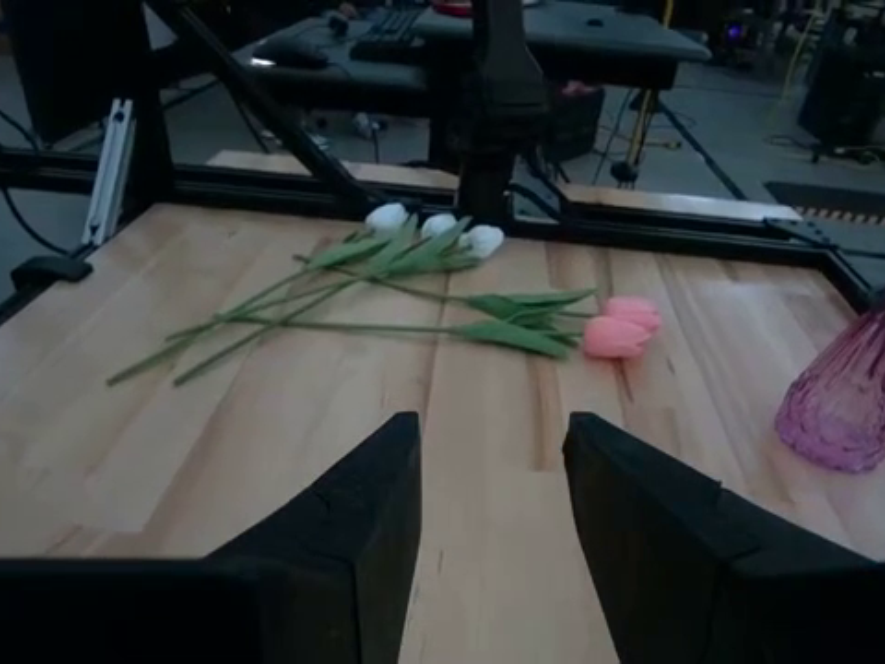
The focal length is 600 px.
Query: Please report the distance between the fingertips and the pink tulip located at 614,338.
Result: 37.4 cm
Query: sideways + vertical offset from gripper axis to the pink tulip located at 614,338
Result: 12.1 cm right and 11.0 cm down
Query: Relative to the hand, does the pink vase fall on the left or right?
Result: right
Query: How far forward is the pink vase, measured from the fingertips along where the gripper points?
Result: 23.8 cm
